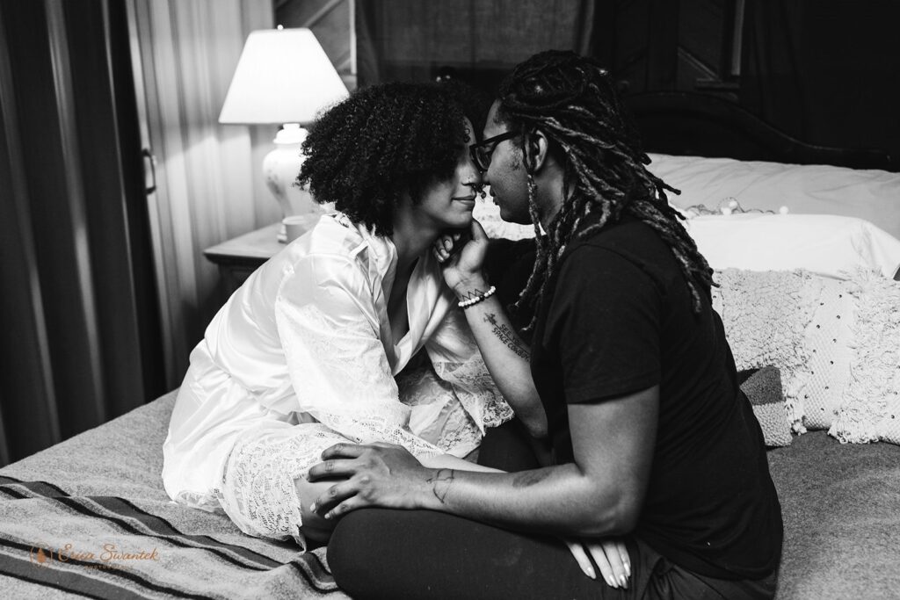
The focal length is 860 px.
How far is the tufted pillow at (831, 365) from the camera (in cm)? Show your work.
Edges: (831, 283), (822, 429)
Actual size ≈ 27.5 cm
Apparent size = √((831 - 822)² + (429 - 283)²) = 146 px
Distance = focal length · actual size / apparent size = 860 · 27.5 / 146 = 162.0 cm
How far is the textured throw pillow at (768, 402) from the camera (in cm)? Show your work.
Edges: (758, 368), (773, 448)
Actual size ≈ 15.2 cm
Apparent size = √((773 - 758)² + (448 - 368)²) = 81 px
Distance = focal length · actual size / apparent size = 860 · 15.2 / 81 = 161.4 cm
